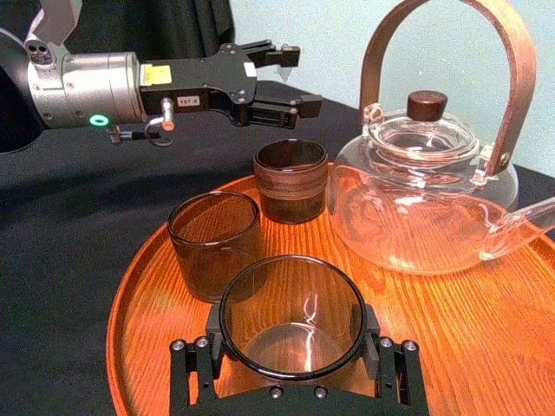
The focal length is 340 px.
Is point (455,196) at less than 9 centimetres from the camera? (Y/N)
N
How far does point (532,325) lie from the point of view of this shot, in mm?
~217 millimetres
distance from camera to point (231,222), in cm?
~28.2 centimetres
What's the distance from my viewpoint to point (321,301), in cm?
~19.3 centimetres
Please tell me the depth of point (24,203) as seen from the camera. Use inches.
~16.3 inches
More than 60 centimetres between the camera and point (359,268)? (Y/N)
N
